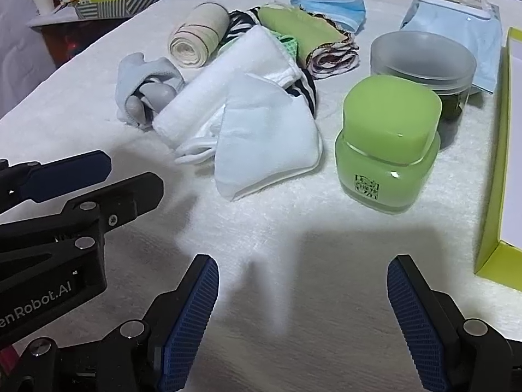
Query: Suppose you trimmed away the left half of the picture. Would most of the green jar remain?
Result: Yes.
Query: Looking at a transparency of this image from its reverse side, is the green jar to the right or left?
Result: Left.
